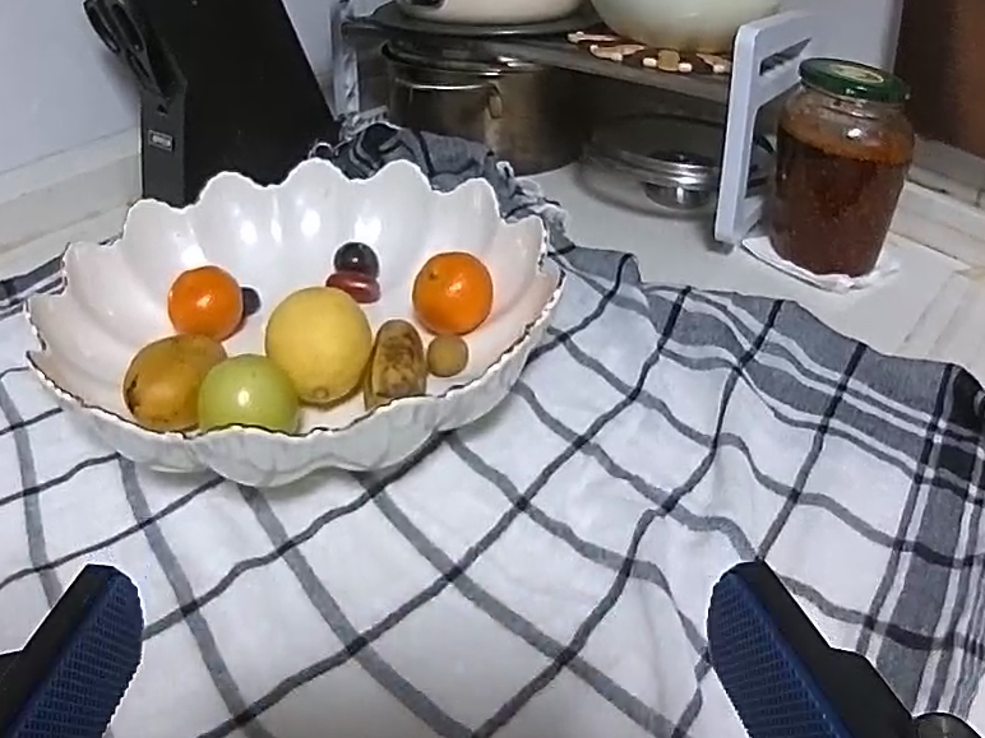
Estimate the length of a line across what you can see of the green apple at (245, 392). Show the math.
Actual span: about 4.6 cm
Endpoints: (198, 392), (296, 394)
Span in pixels = sqrt((296 - 198)^2 + (394 - 392)^2) = 98 px
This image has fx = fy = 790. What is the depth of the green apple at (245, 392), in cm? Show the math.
Depth = focal length * actual span / span in pixels = 790 * 4.6 / 98 = 37.1 cm
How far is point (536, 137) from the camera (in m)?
0.664
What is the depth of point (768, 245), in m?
0.557
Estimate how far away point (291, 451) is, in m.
0.310
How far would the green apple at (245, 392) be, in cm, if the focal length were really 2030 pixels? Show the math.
Depth = focal length * actual span / span in pixels = 2030 * 4.6 / 98 = 95.3 cm
